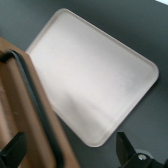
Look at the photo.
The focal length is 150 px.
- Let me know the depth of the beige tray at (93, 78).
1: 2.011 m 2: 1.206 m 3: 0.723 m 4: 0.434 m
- 4
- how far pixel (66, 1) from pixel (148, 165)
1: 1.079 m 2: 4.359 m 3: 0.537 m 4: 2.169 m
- 3
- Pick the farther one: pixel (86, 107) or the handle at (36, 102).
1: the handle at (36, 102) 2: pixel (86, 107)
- 2
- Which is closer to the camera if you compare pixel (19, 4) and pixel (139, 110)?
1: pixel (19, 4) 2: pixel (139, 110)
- 2
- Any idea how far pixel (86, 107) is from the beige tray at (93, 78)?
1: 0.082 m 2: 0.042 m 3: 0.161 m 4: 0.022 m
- 1
